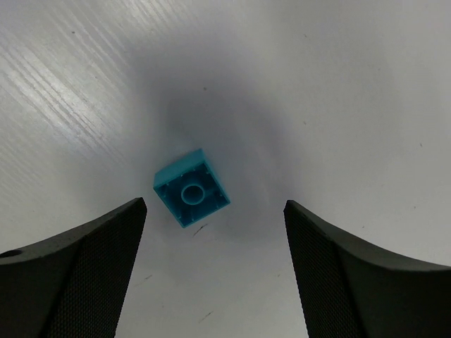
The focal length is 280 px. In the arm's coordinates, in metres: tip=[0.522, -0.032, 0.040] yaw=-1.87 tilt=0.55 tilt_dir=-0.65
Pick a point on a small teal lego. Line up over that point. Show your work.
Small teal lego: at (188, 186)
Going straight down, the gripper lands at: (211, 197)
Gap right in the picture ≈ -0.013 m
Gap up in the picture ≈ 0.007 m
Picture right, in the arm's axes = (cos(yaw), sin(yaw)) = (cos(-1.87), sin(-1.87)) = (-0.295, -0.956)
Picture up, in the arm's axes = (-sin(yaw), cos(yaw)) = (0.956, -0.295)
Move = gap right × picture right + gap up × picture up = -0.013 × (-0.295, -0.956) + 0.007 × (0.956, -0.295) = (0.011, 0.010) m
Goal = tip + move = (0.522, -0.032) + (0.011, 0.010) = (0.533, -0.022) m
Distance to move = √(0.011² + 0.010²) = 0.015 m
Lined up before the move (within 0.02 m)? 0.015 < 0.02, so yes
